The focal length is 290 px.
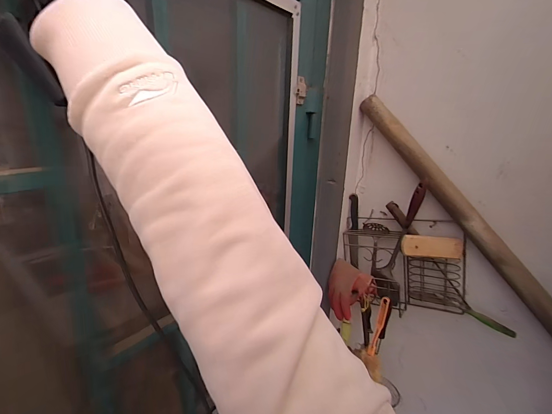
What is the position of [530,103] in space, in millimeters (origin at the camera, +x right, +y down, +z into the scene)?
(471, -192, 534)

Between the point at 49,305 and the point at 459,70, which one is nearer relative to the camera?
the point at 49,305

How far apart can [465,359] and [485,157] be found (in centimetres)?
50.8

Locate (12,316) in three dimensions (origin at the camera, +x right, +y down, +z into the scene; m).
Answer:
(-0.509, 0.212, 0.556)

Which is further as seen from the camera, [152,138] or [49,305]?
[49,305]

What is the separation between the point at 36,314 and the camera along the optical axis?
577 millimetres

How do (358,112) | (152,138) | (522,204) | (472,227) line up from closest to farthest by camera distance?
1. (152,138)
2. (522,204)
3. (472,227)
4. (358,112)

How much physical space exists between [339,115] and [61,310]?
74.8cm

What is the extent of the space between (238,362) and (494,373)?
818mm

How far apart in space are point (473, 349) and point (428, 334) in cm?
10.8

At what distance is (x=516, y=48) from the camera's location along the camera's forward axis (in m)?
0.599

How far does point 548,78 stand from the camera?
50.1 cm

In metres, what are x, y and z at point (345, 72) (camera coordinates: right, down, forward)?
(0.158, -0.306, 0.656)

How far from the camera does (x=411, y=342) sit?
84.8 centimetres

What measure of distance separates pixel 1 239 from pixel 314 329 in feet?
2.144

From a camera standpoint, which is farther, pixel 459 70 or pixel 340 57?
pixel 459 70

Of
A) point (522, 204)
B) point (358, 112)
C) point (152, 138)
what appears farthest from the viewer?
point (358, 112)

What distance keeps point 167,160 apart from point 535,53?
71.3 centimetres

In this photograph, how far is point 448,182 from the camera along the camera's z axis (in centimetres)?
63.0

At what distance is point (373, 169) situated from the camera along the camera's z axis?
789mm

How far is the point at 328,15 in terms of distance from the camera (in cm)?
63.2

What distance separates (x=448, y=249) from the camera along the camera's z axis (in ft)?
2.264

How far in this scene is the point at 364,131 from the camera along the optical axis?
78.8cm
